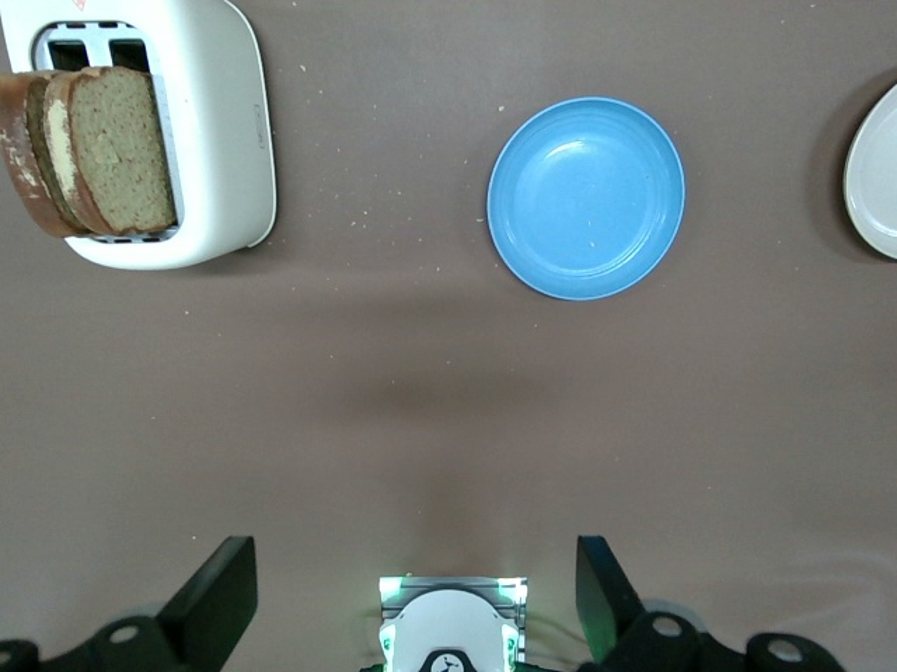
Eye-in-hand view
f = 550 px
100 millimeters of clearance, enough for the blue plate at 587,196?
no
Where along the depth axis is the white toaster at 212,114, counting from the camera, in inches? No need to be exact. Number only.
16
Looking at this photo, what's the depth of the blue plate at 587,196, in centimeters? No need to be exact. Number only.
56
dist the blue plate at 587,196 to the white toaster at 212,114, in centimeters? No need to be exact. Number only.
35
